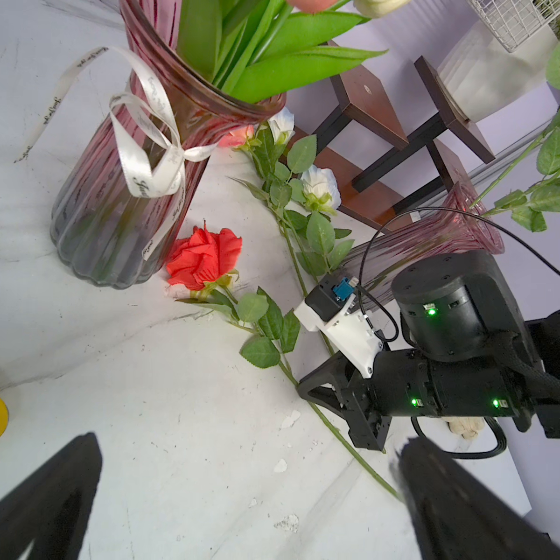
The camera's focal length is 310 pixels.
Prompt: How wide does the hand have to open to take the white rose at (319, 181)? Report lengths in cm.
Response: 6.1 cm

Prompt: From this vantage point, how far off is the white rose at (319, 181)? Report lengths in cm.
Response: 51.8 cm

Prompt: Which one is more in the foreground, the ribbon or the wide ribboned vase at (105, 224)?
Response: the ribbon

